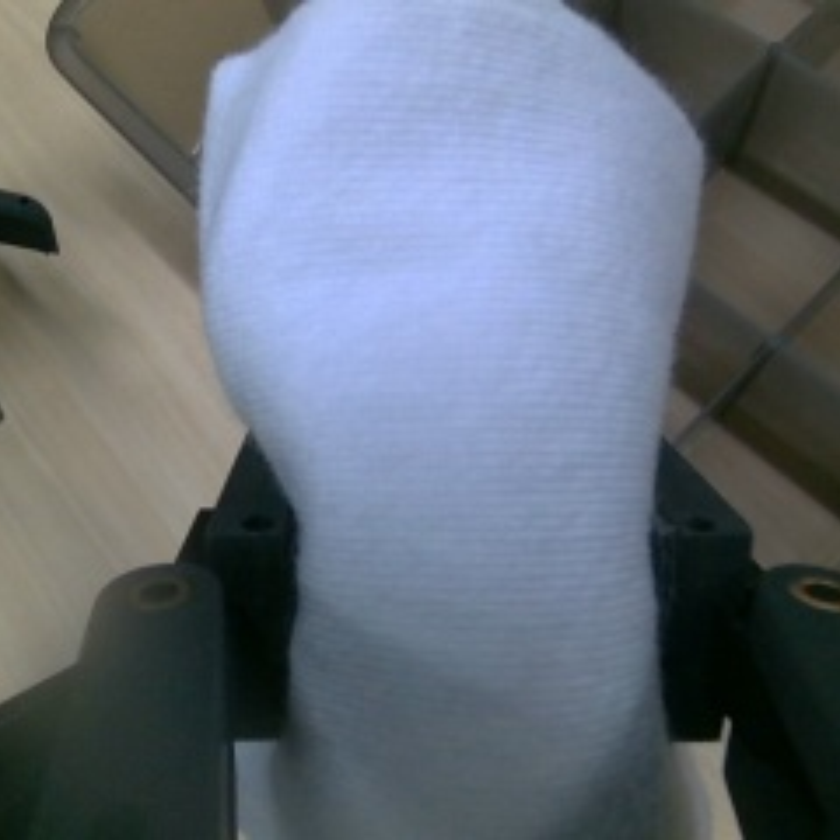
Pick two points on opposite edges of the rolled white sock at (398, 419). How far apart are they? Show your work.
Actual size ~ 4.3 cm
Edges: (246, 419), (659, 419)
Size in the image = 659 - 246 = 413 px
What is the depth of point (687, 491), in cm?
8.4
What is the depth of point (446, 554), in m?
0.073
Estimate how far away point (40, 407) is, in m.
0.308
